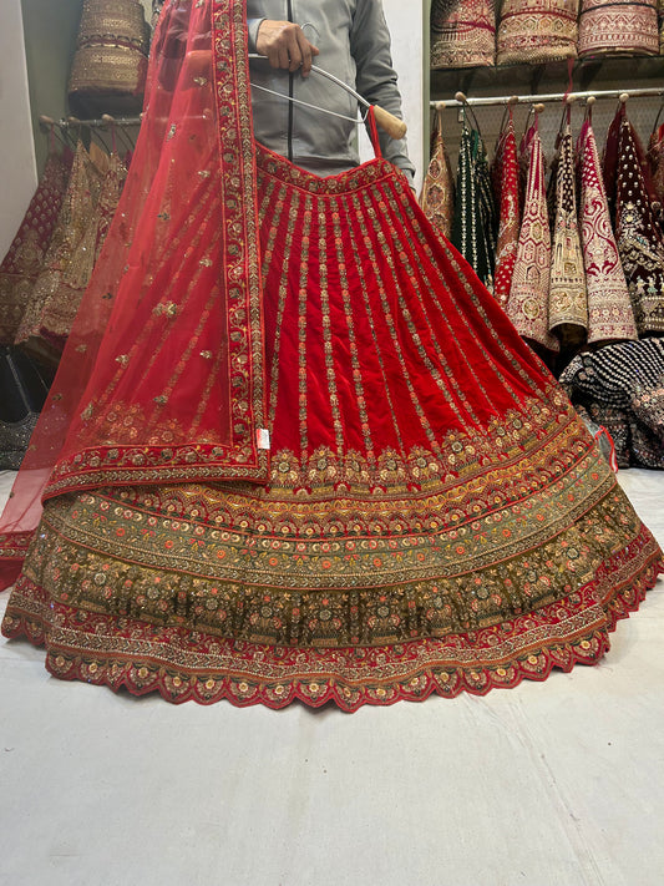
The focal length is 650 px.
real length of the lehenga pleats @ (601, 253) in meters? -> approximately 0.98 m
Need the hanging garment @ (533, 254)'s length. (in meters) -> approximately 0.98 m
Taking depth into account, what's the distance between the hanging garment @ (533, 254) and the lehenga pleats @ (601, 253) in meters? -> approximately 0.30 m
